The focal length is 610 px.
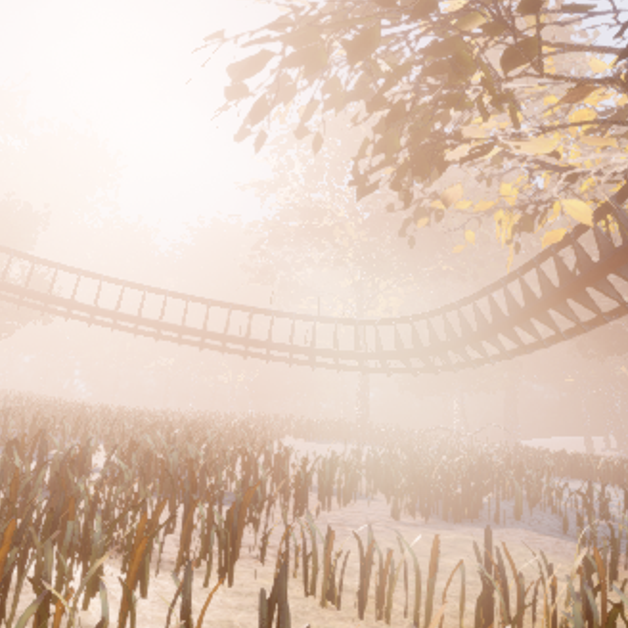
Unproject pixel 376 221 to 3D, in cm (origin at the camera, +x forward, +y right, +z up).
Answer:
(3970, 390, 625)

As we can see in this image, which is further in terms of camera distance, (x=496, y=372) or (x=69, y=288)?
(x=69, y=288)

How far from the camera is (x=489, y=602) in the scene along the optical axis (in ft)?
25.6

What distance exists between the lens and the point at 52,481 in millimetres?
10495

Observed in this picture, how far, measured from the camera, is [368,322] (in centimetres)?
2479

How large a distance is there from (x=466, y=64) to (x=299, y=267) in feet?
118

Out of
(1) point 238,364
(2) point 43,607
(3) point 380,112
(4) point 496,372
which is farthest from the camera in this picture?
(1) point 238,364

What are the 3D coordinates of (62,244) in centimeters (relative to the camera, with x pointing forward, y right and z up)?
(6161, -2640, 751)

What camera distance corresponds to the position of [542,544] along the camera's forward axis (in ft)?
44.3

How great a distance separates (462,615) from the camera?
7952mm

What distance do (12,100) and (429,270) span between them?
51.9m

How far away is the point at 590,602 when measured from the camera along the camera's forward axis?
7226 millimetres

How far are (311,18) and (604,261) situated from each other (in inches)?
326

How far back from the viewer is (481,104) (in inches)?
299

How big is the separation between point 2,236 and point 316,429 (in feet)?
72.0

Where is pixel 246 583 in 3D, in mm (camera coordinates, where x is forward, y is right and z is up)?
(8565, -945, -3481)

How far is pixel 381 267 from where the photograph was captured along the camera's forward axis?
42224 mm

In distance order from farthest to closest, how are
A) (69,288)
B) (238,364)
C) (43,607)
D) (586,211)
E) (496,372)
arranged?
1. (238,364)
2. (69,288)
3. (496,372)
4. (586,211)
5. (43,607)

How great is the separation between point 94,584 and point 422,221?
11.4m

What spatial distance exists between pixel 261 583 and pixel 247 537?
92.8 inches

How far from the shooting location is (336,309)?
167ft

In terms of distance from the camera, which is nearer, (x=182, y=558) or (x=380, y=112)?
(x=182, y=558)
